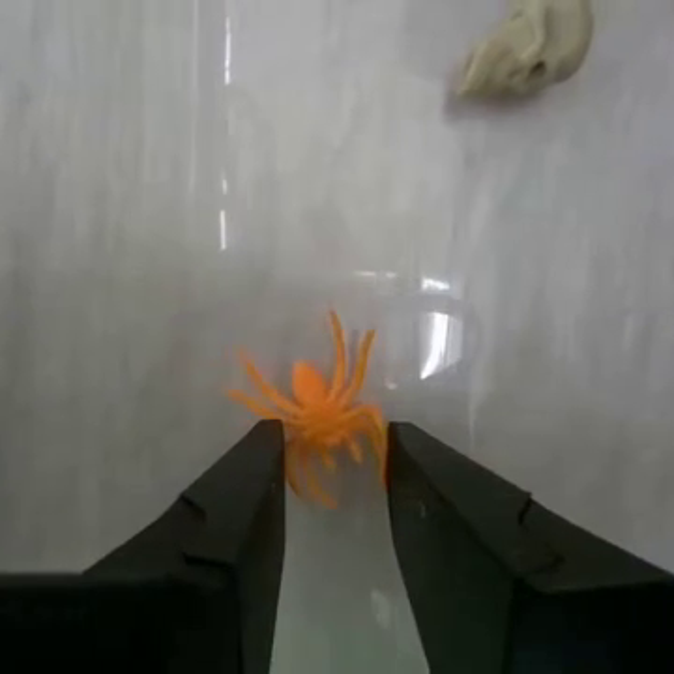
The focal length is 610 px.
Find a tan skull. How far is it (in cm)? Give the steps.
Position in the image: (525, 49)
Opposite edges: (472, 50), (586, 50)
Span in the image = 586 - 472 = 114 px
Actual span ≈ 1.9 cm
Distance = focal length * actual span / span in the image = 610 * 1.9 / 114 = 10.2 cm
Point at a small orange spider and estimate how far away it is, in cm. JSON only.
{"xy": [317, 405], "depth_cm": 11.0}
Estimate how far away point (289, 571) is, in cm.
11.2
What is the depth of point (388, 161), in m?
0.112
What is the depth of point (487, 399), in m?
0.112
